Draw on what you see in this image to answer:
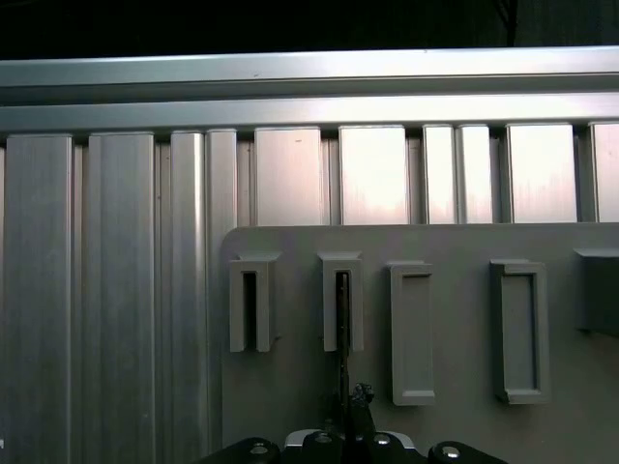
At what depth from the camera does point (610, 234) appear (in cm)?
17.2

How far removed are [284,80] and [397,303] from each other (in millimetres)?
113

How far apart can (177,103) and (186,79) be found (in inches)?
0.47

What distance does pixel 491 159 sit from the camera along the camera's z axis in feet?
0.60

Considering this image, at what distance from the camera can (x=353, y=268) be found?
152 mm

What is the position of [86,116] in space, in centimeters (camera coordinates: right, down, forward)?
(-10.4, -5.7, 17.8)

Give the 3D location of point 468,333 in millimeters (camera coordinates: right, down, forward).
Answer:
(71, 43, 169)

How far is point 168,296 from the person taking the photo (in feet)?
0.58

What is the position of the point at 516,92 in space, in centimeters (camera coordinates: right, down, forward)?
(10.0, -6.9, 18.1)

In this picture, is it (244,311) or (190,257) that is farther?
(190,257)

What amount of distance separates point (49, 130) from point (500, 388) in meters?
0.23

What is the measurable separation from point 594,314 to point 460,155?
0.09 meters

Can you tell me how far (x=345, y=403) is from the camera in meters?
0.15

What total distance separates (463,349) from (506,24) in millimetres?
1003

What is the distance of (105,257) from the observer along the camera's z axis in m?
0.18

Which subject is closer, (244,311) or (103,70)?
(244,311)

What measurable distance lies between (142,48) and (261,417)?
1.07m

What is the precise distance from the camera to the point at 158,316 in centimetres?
17.6

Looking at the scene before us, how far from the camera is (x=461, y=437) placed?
0.17m

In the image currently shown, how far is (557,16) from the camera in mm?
979

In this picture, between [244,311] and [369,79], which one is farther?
[369,79]
